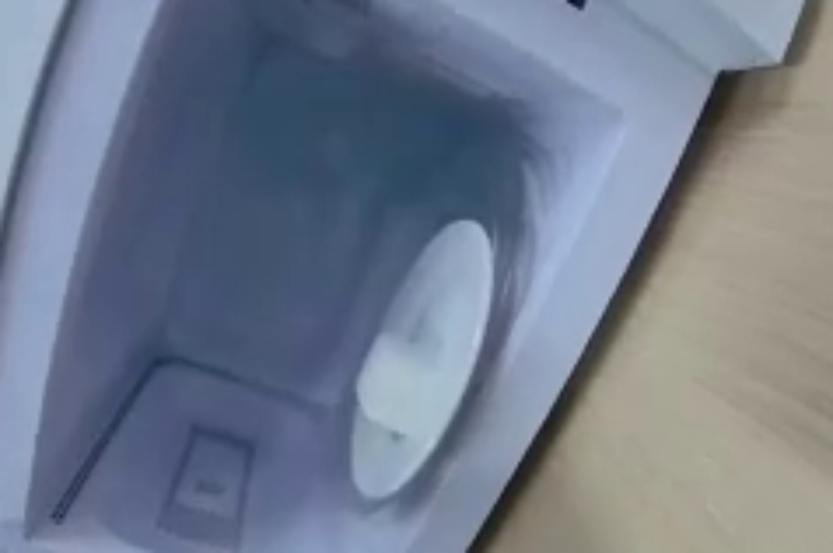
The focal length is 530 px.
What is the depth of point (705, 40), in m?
0.17
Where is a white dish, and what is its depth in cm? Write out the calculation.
Location: (425, 355)
Edges: (360, 494), (483, 231)
Apparent span = sqrt((483 - 360)^2 + (494 - 231)^2) = 290 px
Real span: about 14.7 cm
Distance from the camera = focal length * real span / apparent span = 530 * 14.7 / 290 = 26.9 cm
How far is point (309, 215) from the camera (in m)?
0.44
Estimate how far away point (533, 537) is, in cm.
22.7
